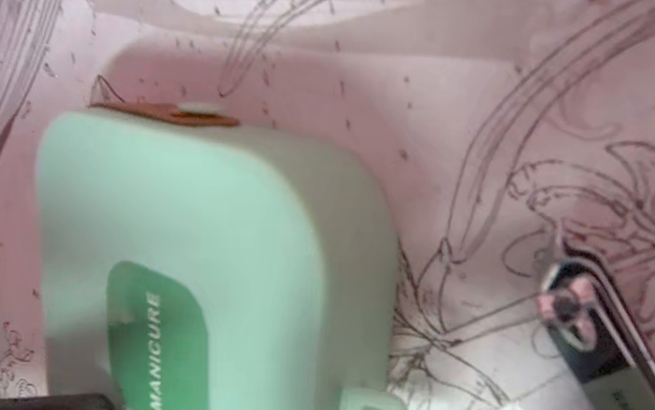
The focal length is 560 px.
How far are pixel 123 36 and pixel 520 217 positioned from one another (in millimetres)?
131

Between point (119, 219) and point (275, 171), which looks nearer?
point (275, 171)

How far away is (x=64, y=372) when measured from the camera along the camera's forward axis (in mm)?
172

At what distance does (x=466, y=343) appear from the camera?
0.391ft

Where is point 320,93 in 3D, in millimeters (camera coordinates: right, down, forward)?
(-1, -24, 134)

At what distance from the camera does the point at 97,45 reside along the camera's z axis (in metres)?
0.185

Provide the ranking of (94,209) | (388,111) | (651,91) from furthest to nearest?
(94,209) > (388,111) > (651,91)

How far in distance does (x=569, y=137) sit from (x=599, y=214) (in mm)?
14

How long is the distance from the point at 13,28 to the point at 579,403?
0.724 feet

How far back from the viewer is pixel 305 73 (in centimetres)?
13.7

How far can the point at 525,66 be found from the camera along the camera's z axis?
4.14 inches

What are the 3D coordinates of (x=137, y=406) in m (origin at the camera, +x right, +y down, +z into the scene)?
(-0.051, 0.051, 0.150)

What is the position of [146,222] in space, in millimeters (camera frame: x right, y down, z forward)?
(-43, 4, 136)

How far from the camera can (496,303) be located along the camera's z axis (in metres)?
0.114

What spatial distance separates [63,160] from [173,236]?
46 mm

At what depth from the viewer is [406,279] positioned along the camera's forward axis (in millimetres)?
126

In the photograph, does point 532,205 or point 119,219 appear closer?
point 532,205

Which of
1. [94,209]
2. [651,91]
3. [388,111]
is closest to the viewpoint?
[651,91]

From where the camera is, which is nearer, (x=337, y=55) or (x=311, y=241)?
(x=311, y=241)

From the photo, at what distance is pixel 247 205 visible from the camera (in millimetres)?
115

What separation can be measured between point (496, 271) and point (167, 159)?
0.075 metres

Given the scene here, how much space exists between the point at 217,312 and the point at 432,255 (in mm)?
49

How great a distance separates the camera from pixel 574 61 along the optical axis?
0.100 meters
